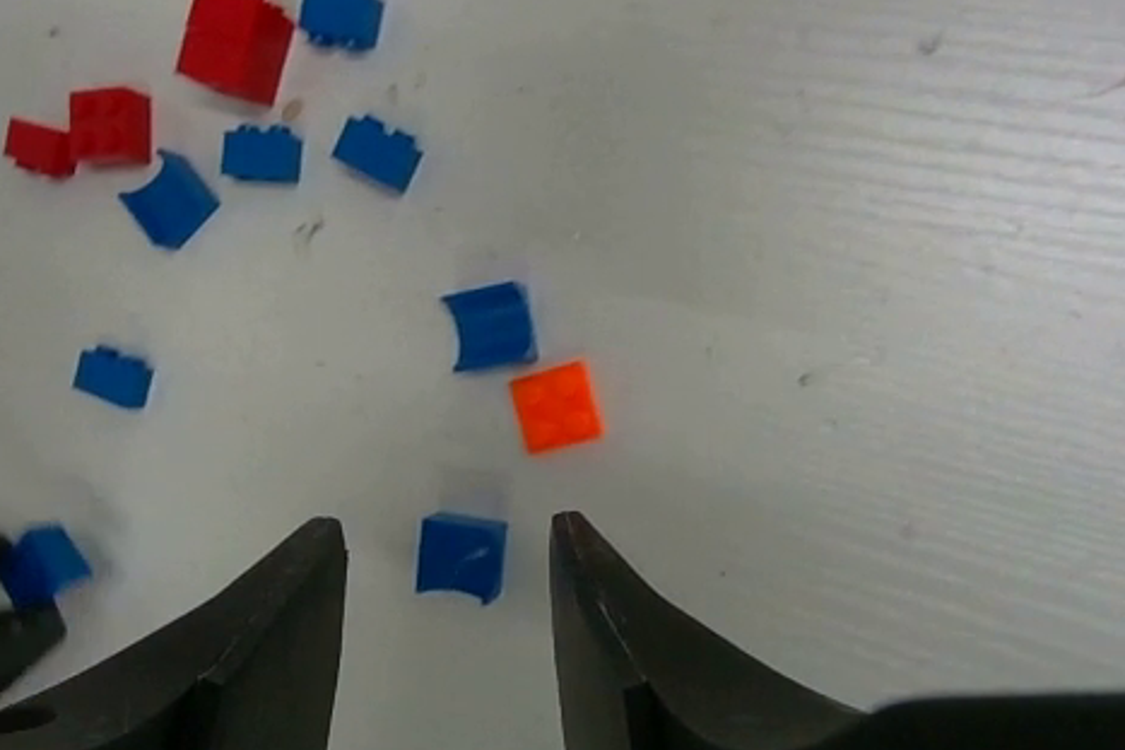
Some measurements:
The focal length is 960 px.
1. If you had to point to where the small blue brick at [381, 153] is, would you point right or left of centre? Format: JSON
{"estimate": "left"}
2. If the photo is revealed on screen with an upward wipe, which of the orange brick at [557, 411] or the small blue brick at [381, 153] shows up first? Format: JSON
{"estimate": "the orange brick"}
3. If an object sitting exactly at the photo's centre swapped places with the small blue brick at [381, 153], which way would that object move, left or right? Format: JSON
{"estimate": "left"}
